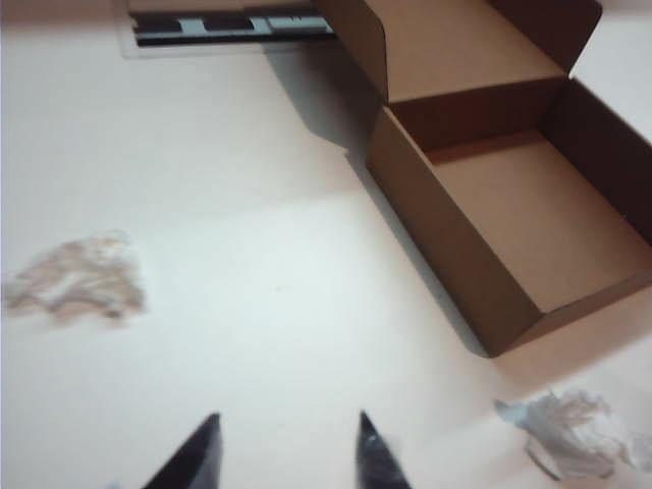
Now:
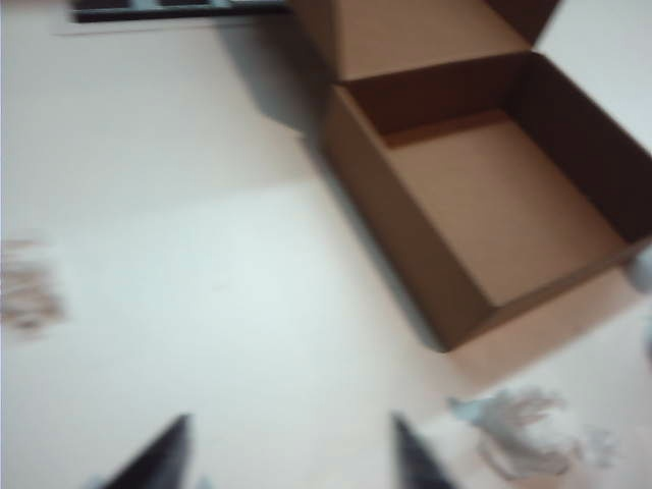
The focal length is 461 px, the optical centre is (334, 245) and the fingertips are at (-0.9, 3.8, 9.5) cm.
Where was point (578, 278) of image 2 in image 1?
[619, 293]
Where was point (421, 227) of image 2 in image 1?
[467, 237]
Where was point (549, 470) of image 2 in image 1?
[594, 472]
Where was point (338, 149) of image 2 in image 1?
[384, 164]
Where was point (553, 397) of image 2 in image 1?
[598, 401]
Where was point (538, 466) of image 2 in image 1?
[584, 466]
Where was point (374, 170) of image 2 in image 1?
[419, 184]
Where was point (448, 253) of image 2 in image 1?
[494, 261]
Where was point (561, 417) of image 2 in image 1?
[605, 421]
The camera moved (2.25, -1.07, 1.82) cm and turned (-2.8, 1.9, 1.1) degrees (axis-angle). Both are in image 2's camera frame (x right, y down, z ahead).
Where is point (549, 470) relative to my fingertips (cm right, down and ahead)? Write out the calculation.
Same point in image 1: (594, 472)
Lens distortion: small
Without the rotation = (594, 472) rotated by (2.8, -1.9, -1.1) degrees = (573, 436)
Disparity in y = 436 - 470 = -34 px
Pixels from centre = 436 - 245 = 191 px
Depth = (focal length * move down - pixels from centre * move ahead) / disparity = (461 * (-1.07) - 191 * 1.82) / (-34) = (-493.27 - 347.62) / (-34) = -840.89 / (-34) = 24.7 cm
Right of the camera ≈ 11.4 cm
Down from the camera ≈ 11.9 cm
Offset = (right, down, depth) - fingertips = (11.4, 11.9, 24.7) - (-0.9, 3.8, 9.5) = (12.3, 8.1, 15.2) cm
Is that point where the fingertips would close? no
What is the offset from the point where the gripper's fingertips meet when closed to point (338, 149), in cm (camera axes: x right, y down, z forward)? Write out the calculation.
Same point in image 1: (384, 164)
Lens distortion: small
Without the rotation = (384, 164) rotated by (2.8, -1.9, -1.1) degrees = (367, 140)
Disparity in x = 367 - 338 = 29 px
Pixels from centre = 367 - 334 = 33 px
Depth = (focal length * move right - pixels from centre * move ahead) / disparity = (461 * 2.25 - 33 * 1.82) / 29 = (1037.25 - 60.06) / 29 = 977.19 / 29 = 33.7 cm
Right of the camera = (x - centre x) * depth / focal length = (338 - 334) * 33.7 / 461 = 0.3 cm
Down from the camera = (y - centre y) * depth / focal length = (149 - 245) * 33.7 / 461 = -7.0 cm
Offset = (right, down, depth) - fingertips = (0.3, -7.0, 33.7) - (-0.9, 3.8, 9.5) = (1.2, -10.8, 24.2) cm
Is that point where the fingertips would close? no
